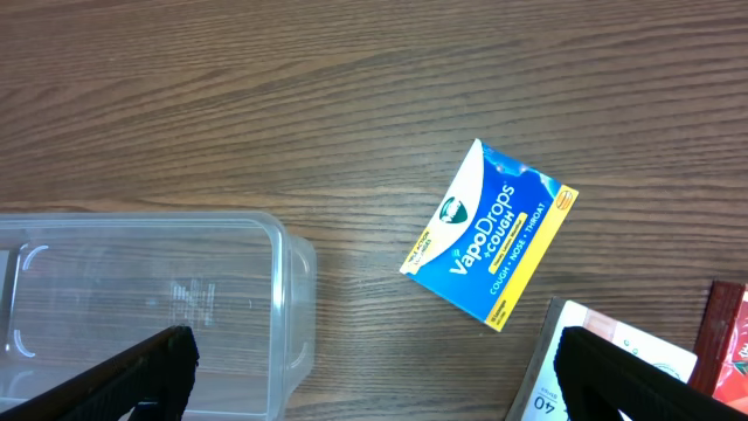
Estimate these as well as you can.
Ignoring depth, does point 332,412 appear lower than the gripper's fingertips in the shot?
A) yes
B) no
A
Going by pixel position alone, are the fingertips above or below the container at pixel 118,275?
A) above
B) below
B
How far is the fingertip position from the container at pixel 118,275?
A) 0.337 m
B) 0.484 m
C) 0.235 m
A
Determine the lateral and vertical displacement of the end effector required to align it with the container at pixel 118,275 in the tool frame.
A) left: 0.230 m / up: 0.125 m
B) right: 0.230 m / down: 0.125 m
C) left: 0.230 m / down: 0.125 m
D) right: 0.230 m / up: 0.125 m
C
